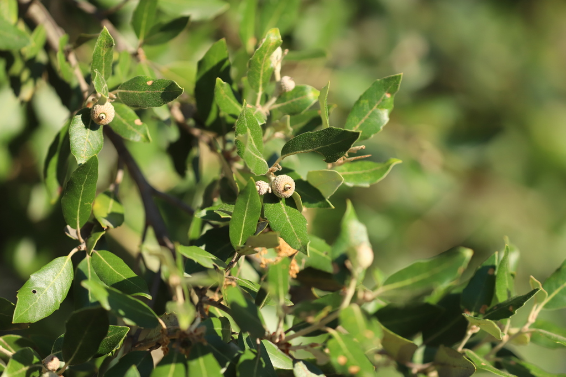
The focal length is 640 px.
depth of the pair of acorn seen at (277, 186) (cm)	31.4
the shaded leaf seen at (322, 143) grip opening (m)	0.016
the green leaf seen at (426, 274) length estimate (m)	0.053
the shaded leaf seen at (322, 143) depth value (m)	0.310
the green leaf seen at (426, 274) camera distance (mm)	338
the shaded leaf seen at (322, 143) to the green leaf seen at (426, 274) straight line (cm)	9.2
